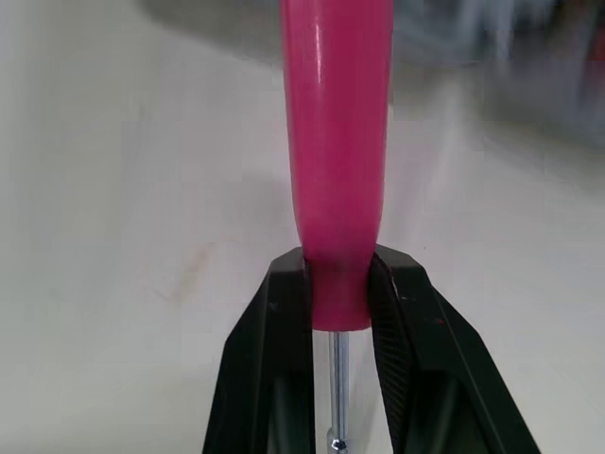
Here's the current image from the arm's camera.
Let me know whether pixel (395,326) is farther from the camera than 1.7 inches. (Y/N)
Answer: Y.
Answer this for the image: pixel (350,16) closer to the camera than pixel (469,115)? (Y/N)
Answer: Y.
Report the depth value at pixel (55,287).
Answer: ~4.8 inches.
